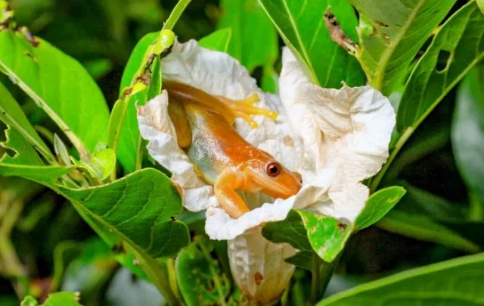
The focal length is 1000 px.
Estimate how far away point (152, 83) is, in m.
0.227
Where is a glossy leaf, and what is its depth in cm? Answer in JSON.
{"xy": [137, 211], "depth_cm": 22.8}
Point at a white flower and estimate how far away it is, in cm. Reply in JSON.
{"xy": [292, 138], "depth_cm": 24.1}
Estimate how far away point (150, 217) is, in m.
0.230
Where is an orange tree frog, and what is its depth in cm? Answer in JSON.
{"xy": [225, 146], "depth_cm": 23.4}
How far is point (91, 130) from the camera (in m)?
0.268
